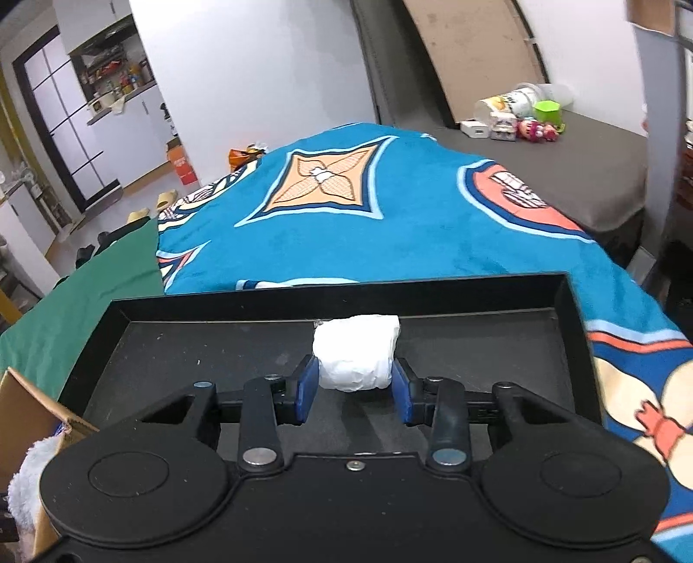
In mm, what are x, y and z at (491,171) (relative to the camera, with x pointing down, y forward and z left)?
(-129, 326, -153)

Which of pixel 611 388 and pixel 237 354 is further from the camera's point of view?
pixel 237 354

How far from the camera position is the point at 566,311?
0.163m

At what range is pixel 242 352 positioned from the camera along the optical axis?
0.745 feet

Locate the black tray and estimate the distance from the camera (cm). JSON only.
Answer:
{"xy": [476, 346], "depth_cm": 18.5}

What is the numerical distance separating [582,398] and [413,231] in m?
0.199

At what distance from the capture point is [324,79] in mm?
1252

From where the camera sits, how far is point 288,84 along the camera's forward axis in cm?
119.9

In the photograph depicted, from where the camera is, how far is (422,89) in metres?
0.526

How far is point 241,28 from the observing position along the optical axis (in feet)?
3.119

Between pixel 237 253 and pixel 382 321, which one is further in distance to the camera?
pixel 237 253

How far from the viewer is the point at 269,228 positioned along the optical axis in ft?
1.143

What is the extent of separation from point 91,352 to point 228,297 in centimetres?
18.1

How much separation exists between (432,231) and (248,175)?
315 millimetres

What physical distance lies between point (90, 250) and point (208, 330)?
2.054 metres

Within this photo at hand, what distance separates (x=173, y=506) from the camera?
0.038m

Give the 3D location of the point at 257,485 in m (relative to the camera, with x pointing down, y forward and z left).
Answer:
(0.036, 0.048, 0.018)

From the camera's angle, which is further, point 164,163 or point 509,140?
point 164,163
